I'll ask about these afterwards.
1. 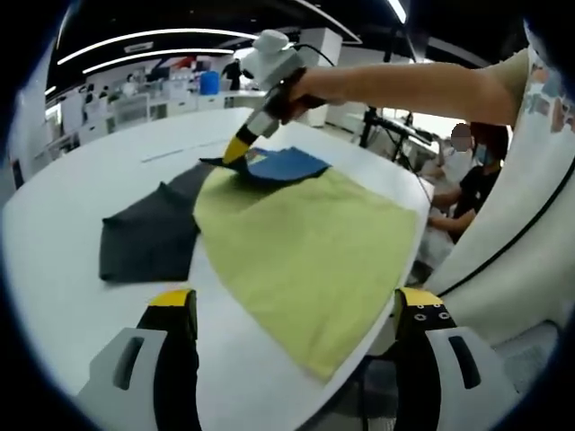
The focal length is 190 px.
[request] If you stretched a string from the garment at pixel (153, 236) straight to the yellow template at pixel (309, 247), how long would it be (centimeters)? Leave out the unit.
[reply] 21.4
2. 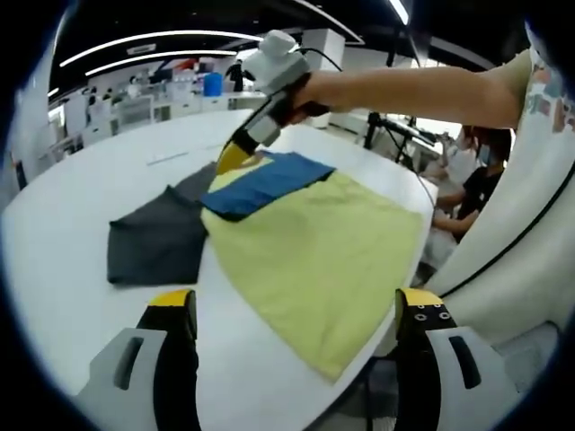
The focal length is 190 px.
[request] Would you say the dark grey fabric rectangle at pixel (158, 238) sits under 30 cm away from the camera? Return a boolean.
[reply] True
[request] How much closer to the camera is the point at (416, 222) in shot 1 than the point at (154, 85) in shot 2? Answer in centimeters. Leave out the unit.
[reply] 308.4
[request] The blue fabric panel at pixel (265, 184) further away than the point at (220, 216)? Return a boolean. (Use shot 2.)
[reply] True
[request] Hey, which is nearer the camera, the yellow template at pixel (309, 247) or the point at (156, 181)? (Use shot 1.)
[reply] yellow template at pixel (309, 247)
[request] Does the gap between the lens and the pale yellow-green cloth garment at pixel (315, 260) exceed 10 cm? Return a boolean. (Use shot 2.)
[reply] True
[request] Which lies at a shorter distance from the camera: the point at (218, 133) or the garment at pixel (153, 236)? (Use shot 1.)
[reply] garment at pixel (153, 236)
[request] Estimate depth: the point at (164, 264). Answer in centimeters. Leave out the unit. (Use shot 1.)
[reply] 17.8
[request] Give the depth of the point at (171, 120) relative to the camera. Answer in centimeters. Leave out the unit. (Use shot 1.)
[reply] 71.0
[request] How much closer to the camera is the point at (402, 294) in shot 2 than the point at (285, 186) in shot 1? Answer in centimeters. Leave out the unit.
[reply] 26.5
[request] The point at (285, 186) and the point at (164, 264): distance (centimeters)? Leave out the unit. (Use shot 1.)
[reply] 25.0
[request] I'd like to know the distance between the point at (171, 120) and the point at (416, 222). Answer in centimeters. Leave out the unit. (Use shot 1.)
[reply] 104.7
